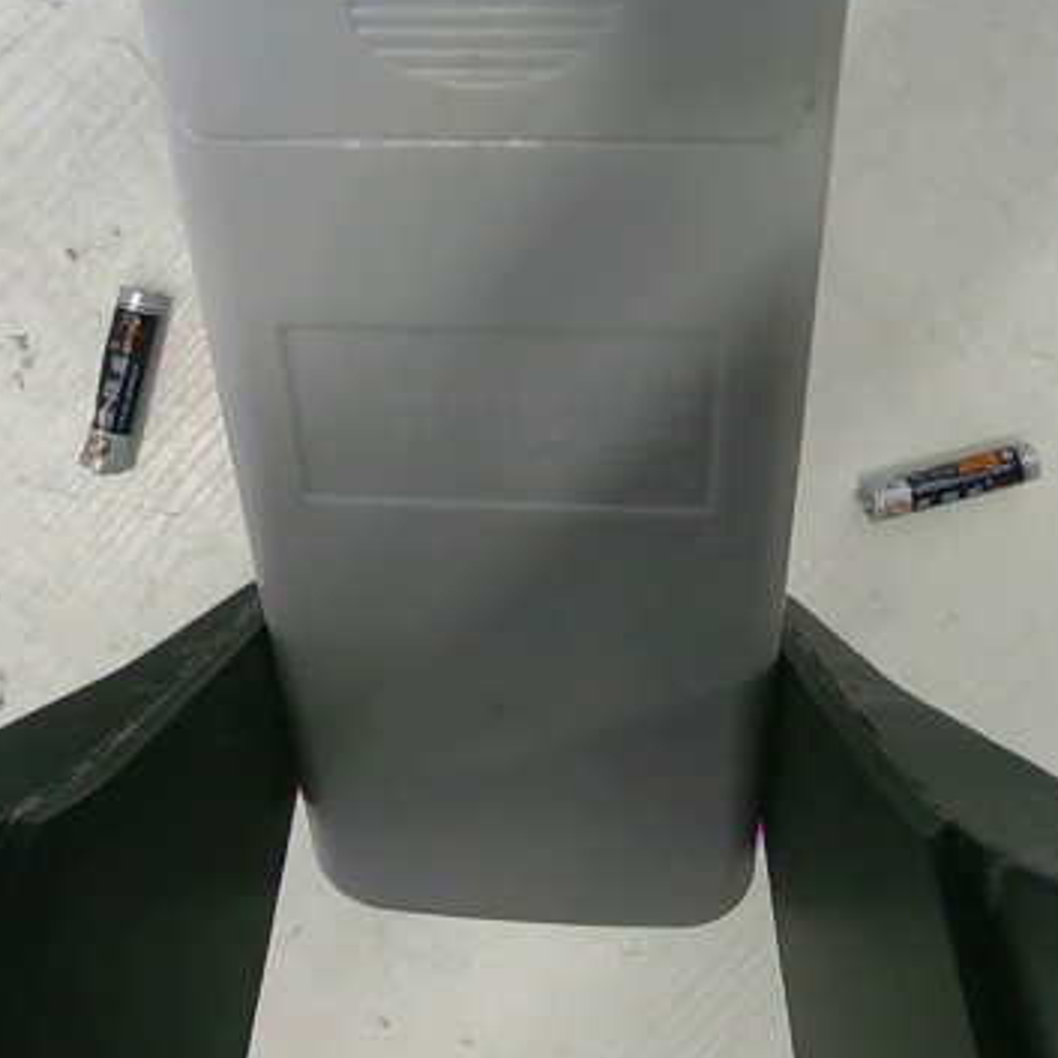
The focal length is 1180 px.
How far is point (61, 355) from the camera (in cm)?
27.1
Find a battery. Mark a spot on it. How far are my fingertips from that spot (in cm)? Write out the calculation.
Where the fingertips would meet: pixel (529, 613), depth ~ 14.9 cm
Battery: pixel (139, 316), depth ~ 26.4 cm
Ahead = object depth - fingertip depth = 26.4 - 14.9 = 11.5 cm
Right of the fingertips ~ -9.1 cm
Down from the fingertips ~ -5.3 cm
Distance = sqrt(ahead**2 + right**2 + down**2) = sqrt(11.5**2 + (-9.1)**2 + (-5.3)**2) = 15.6 cm
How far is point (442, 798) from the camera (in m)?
0.13
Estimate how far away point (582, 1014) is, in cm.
29.7
